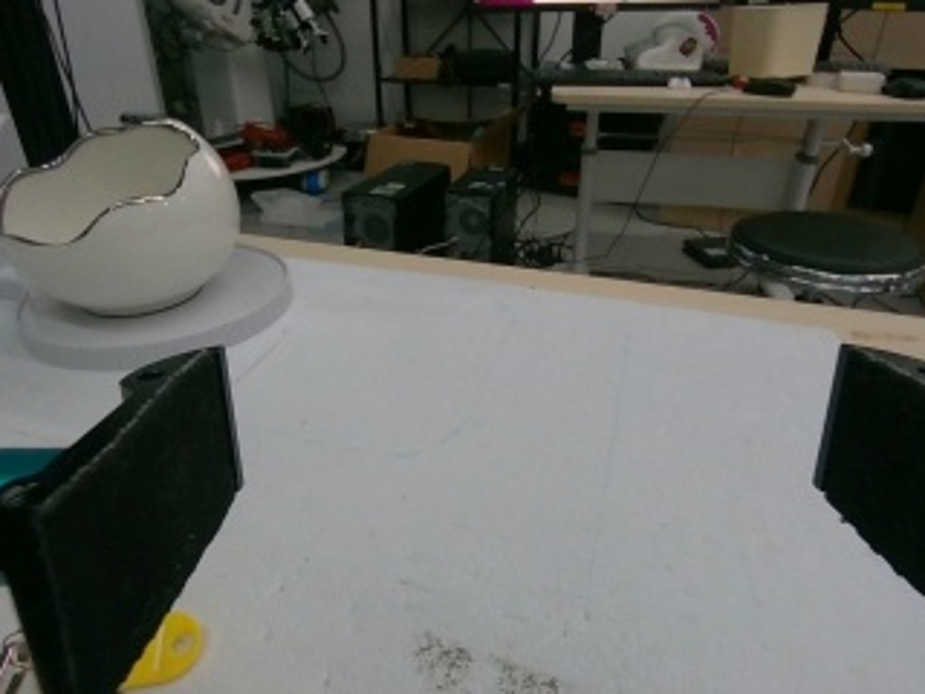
Comparing the white egg-shaped bowl near 117,218 with the yellow tag near 177,646, the nearer to the camera is the yellow tag.
The white egg-shaped bowl near 117,218 has a width of 5.1 inches.
The white egg-shaped bowl near 117,218 lies at a distance from the yellow tag near 177,646 of about 8.9 inches.
